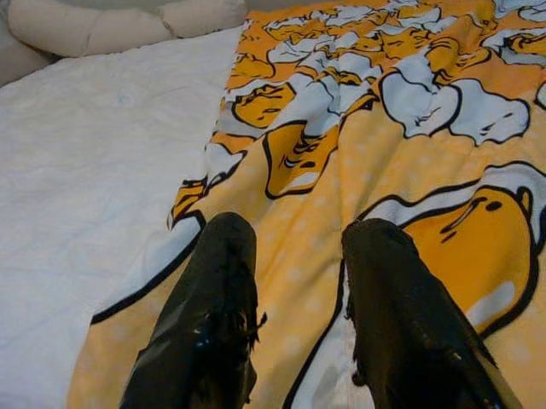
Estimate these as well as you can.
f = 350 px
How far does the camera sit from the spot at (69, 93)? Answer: 84.3 centimetres.
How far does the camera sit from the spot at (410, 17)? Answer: 81.9 centimetres.
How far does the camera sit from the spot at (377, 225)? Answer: 9.5 centimetres.
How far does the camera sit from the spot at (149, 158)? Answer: 48.0 centimetres.
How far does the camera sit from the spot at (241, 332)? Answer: 6.6 centimetres.
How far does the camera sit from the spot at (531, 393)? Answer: 16.8 centimetres.
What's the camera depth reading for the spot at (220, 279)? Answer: 6.9 centimetres.
